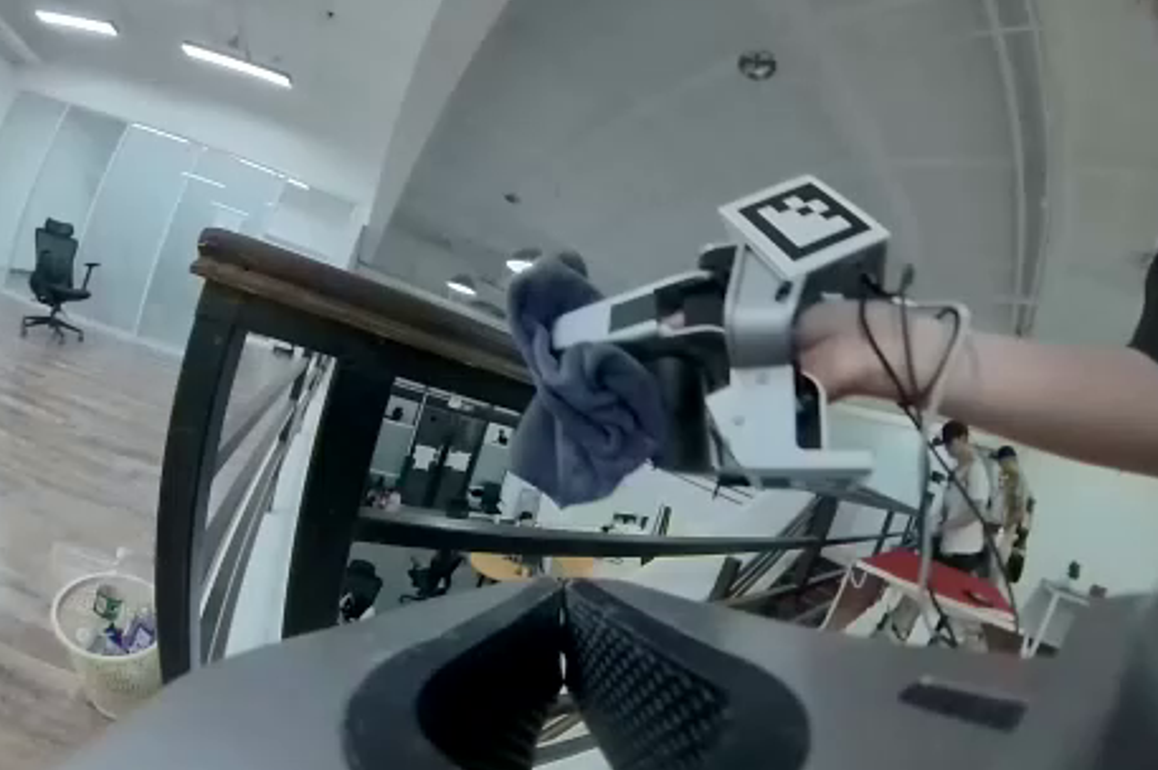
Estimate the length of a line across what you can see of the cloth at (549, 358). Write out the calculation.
Physical size ≈ 13.6 cm
Edge pixels: (510, 285), (616, 484)
Apparent size = √((616 − 510)² + (484 − 285)²) = 225 px
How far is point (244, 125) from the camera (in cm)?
341.5
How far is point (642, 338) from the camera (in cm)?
20.1
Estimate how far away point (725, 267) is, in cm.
18.5
